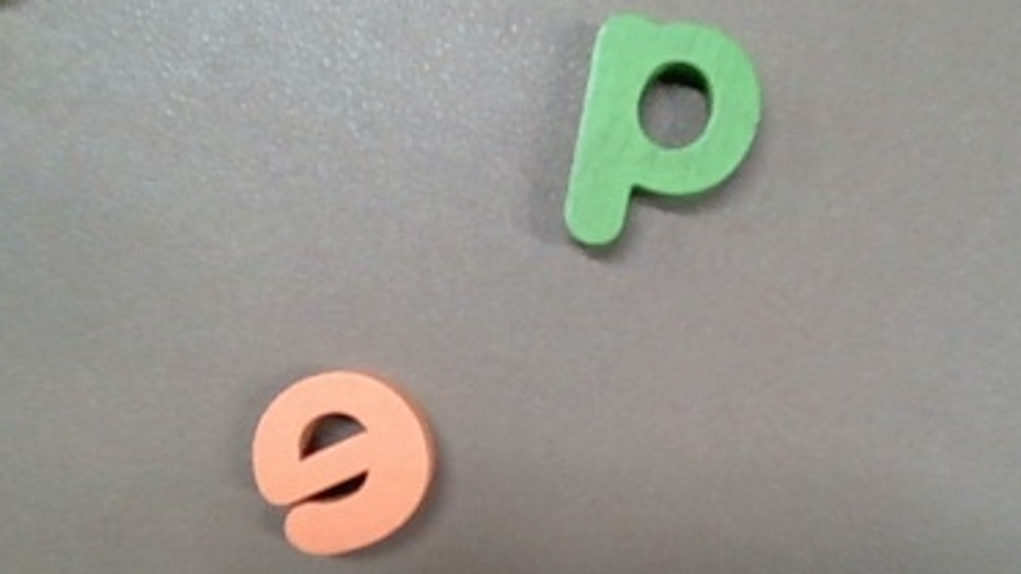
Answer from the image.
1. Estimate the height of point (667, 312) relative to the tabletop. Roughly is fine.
0 inches
